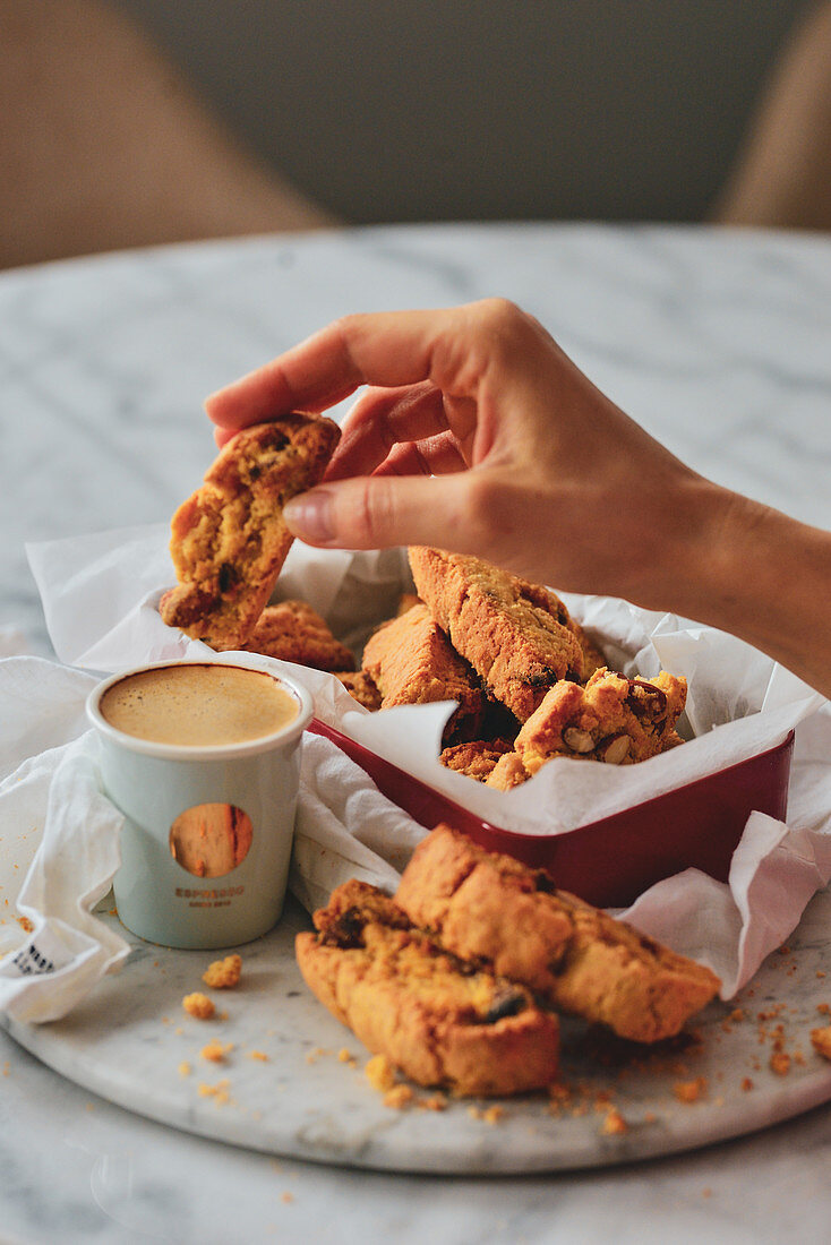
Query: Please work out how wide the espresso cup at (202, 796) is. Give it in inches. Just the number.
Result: 2.2
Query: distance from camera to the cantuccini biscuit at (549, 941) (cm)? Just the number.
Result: 55.2
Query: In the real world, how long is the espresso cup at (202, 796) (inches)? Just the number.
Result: 3.3
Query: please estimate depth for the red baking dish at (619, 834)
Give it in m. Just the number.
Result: 0.614
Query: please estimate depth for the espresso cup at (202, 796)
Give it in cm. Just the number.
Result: 59.9
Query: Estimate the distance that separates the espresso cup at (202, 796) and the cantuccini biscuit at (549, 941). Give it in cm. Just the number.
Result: 11.4
